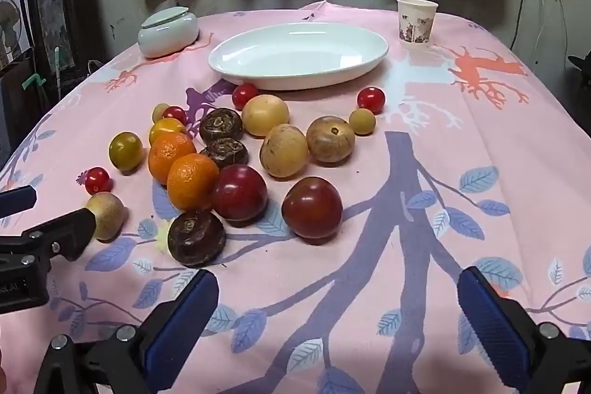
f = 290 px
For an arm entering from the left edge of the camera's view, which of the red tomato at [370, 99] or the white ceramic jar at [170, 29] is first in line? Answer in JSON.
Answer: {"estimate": "the white ceramic jar"}
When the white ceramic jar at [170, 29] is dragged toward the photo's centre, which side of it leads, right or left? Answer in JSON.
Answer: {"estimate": "right"}
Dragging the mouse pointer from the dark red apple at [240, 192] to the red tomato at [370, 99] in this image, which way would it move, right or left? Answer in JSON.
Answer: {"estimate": "right"}
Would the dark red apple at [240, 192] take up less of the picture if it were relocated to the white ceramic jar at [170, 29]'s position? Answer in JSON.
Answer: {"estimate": "yes"}
